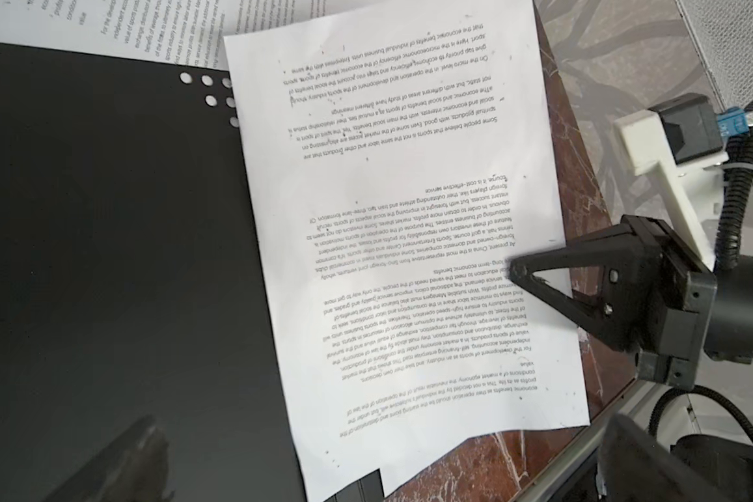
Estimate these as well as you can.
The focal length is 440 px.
- Compute the lateral displacement of the files at x=408, y=207 from the center of the fingertips.
- 0.021 m to the right
- How far should the end effector advance along its axis to be level with the files at x=408, y=207?
- 0.208 m
